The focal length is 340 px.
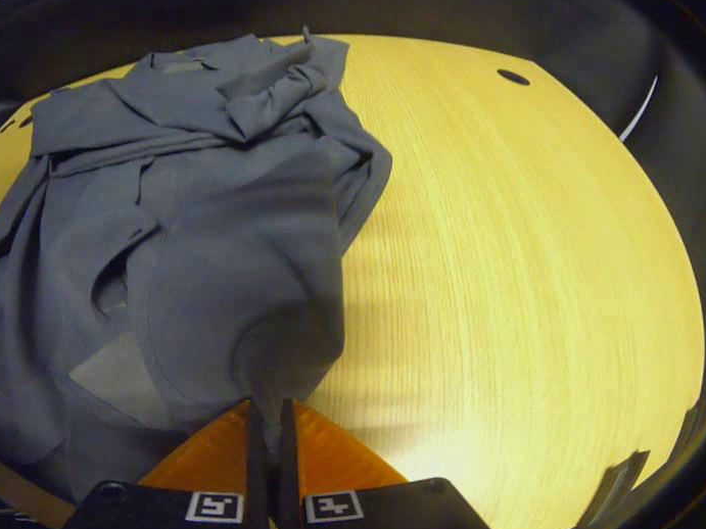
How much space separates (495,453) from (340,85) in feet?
1.36

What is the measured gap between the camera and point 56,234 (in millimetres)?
177

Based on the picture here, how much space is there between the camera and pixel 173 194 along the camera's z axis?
0.21 meters

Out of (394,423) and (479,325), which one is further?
(479,325)

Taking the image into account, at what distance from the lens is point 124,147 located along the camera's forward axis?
234 millimetres

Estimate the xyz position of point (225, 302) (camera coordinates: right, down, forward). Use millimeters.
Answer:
(-70, 24, 171)

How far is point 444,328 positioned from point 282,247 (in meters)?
0.11

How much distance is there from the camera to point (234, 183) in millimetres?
222

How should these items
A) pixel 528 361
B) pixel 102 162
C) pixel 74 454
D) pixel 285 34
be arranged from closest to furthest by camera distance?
pixel 74 454
pixel 528 361
pixel 102 162
pixel 285 34

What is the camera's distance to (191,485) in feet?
0.22

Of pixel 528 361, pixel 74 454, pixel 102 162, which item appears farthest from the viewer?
pixel 102 162

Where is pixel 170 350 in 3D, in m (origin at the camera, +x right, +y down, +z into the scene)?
(-0.097, 0.055, 0.152)

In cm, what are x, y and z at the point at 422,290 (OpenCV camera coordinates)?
(4.4, 1.8, 20.4)

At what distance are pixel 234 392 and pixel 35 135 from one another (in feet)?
1.25

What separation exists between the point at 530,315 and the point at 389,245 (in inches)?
4.47

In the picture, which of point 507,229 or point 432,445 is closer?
point 432,445

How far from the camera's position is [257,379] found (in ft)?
0.52

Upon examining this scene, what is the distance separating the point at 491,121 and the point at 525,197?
12.9 cm

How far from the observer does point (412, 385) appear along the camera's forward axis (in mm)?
173

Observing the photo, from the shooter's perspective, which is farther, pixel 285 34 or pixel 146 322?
pixel 285 34

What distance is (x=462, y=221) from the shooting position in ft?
0.77

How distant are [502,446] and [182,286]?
0.22 meters

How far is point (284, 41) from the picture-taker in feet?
1.37
